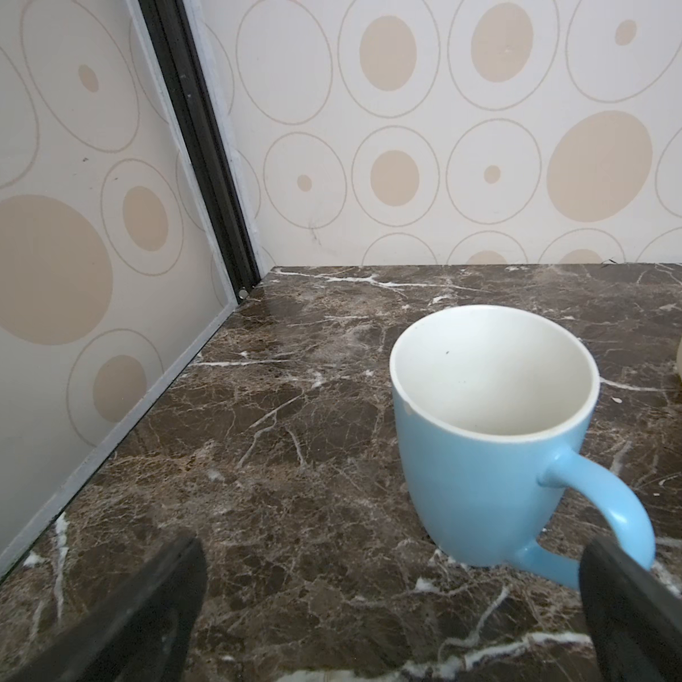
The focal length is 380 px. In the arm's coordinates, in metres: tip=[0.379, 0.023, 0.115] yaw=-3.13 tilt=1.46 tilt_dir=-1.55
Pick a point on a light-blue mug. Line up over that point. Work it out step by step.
Light-blue mug: pixel (497, 382)
Going straight down, the gripper lands: below the image
Offset right in the image ~ 0.055 m
Offset up in the image ~ 0.107 m
Image right, in the arm's axes = (cos(yaw), sin(yaw)) = (cos(-3.13), sin(-3.13)) = (-1.000, -0.012)
Image up, in the arm's axes = (-sin(yaw), cos(yaw)) = (0.012, -1.000)
Move = offset right * image right + offset up * image up = 0.055 * (-1.000, -0.012) + 0.107 * (0.012, -1.000) = (-0.054, -0.108) m
New position = tip + move = (0.379, 0.023) + (-0.054, -0.108) = (0.325, -0.085) m
Length of the move = sqrt((-0.054)**2 + (-0.108)**2) = 0.121 m
Lined up before the move (within 0.02 m)? 0.121 >= 0.02, so no
